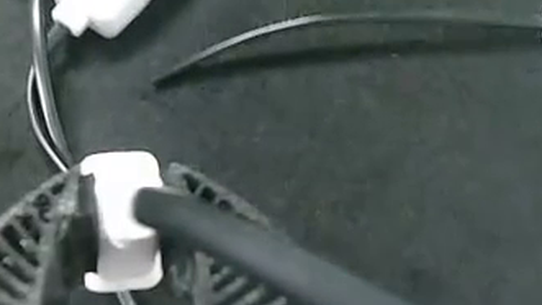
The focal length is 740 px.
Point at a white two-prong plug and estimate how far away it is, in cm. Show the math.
Position in the image: (120, 235)
Edges: (119, 151), (127, 290)
Size in pixels = √((127 - 119)² + (290 - 151)²) = 139 px
Physical size ≈ 2.5 cm
Distance from the camera = focal length × physical size / size in pixels = 740 × 2.5 / 139 = 13.3 cm
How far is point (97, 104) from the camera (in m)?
0.25
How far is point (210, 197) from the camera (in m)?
0.13
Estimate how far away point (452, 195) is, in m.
0.22
